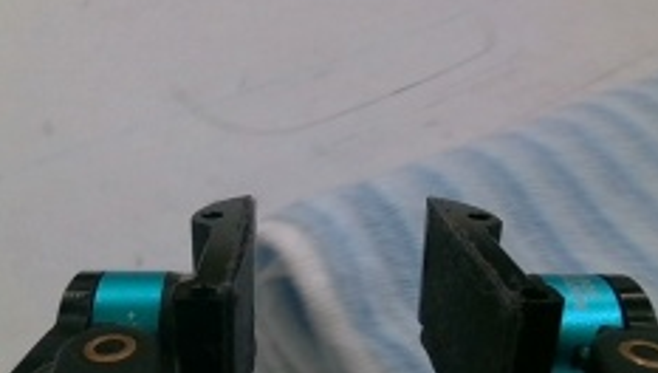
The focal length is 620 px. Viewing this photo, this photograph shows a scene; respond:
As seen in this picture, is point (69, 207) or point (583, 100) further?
point (583, 100)

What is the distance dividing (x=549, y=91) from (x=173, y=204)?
157mm

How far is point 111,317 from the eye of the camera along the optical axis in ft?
0.251

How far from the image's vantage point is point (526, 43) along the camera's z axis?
27.2 cm

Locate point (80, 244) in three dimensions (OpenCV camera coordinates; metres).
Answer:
(-0.064, 0.015, 0.152)

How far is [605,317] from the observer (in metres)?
0.080

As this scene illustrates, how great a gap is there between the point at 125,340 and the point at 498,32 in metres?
0.241

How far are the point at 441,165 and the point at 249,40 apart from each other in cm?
8.8

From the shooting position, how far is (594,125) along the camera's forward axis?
23.7 centimetres

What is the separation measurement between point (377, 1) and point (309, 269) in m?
0.160

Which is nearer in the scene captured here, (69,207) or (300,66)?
(69,207)

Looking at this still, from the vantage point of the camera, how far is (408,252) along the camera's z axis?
168 millimetres

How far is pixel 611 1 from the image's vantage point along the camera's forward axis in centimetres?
32.0

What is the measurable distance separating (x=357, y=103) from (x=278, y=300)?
9.2cm

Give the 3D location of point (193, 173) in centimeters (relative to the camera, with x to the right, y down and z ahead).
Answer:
(-4.0, -0.4, 17.8)

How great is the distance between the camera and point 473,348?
8.6 centimetres

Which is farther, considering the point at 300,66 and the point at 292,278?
the point at 300,66

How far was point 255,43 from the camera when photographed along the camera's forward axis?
0.232 m

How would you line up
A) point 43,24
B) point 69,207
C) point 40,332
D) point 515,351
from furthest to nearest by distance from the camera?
1. point 43,24
2. point 69,207
3. point 40,332
4. point 515,351

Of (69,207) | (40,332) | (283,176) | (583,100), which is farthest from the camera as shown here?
(583,100)

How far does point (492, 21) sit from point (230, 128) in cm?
14.5

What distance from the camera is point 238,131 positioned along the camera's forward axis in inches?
7.68

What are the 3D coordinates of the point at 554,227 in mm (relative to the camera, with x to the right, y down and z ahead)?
(69, 13, 193)
